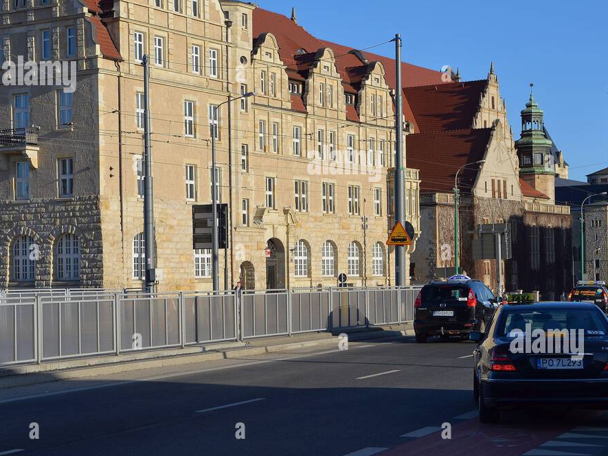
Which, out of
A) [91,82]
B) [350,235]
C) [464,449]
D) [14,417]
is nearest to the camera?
[464,449]

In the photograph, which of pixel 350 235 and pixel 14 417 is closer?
pixel 14 417

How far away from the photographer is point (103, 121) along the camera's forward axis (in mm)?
53161

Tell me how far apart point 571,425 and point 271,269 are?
186 ft

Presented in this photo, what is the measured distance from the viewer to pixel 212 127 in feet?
185

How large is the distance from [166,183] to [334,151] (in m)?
21.3

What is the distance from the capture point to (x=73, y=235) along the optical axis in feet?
178

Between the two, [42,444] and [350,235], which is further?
[350,235]

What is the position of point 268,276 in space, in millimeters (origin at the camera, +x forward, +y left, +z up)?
(70182, 2202, -3048)

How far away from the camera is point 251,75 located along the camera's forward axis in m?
66.5

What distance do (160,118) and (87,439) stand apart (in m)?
44.2

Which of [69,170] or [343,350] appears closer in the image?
[343,350]

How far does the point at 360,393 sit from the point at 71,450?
6.49 meters

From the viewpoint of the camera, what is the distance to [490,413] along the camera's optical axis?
519 inches

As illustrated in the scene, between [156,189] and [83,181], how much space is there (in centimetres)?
370

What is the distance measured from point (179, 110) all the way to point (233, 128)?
7128 mm

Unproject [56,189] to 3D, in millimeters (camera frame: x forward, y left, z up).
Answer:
(54787, 12102, 1874)

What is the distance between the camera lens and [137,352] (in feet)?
88.1

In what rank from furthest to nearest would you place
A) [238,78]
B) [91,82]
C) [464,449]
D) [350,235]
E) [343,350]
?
[350,235]
[238,78]
[91,82]
[343,350]
[464,449]

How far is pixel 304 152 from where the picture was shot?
72058mm

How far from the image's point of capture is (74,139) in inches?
2118

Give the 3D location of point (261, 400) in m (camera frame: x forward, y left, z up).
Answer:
(16.87, 0.64, -2.60)

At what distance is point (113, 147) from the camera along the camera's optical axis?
5393cm
